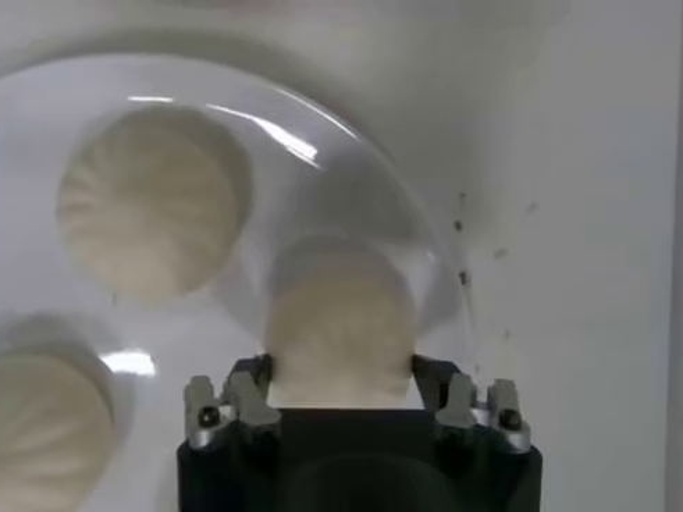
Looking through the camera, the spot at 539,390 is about 10.9 in away.
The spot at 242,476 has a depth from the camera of 5.2 in.
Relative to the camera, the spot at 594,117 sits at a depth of 11.0 in.
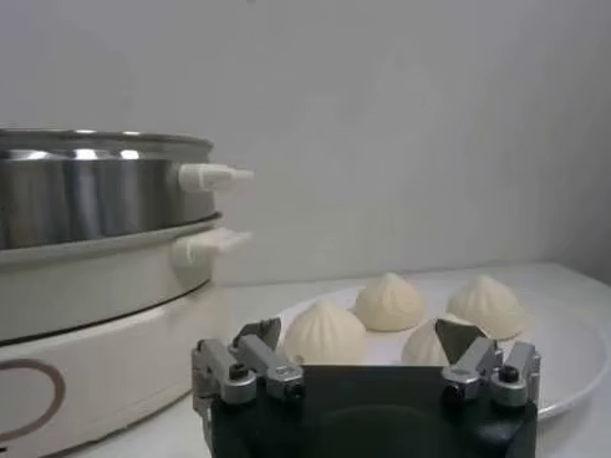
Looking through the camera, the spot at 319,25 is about 22.8 in away.
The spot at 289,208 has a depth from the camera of 25.1 in.
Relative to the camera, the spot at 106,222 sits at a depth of 10.8 in.
